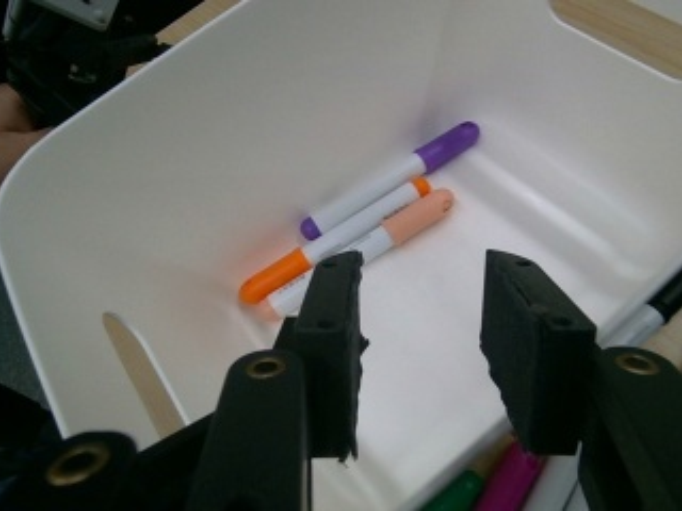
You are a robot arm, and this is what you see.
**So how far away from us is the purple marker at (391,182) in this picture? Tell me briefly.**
Depth: 28.7 centimetres.

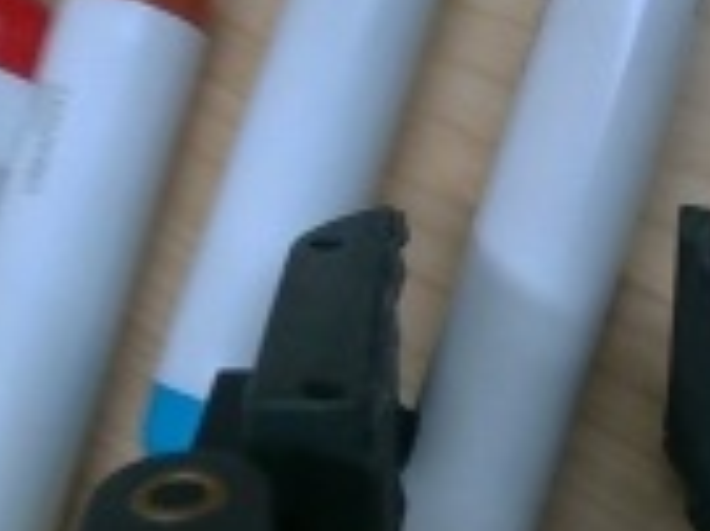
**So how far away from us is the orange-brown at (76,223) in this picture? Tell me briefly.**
Depth: 11.3 centimetres.

